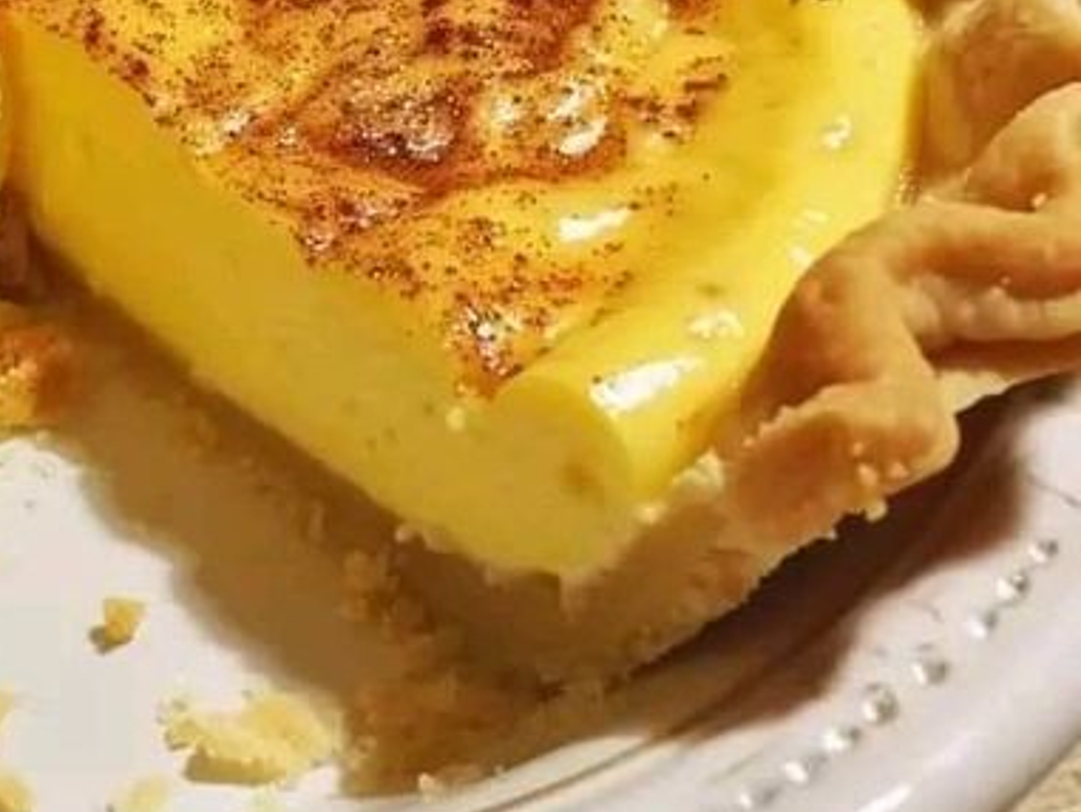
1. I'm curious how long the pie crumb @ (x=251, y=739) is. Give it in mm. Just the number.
21
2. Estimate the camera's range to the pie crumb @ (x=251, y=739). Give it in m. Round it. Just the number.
0.45
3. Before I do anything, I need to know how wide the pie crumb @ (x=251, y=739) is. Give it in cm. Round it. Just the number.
1
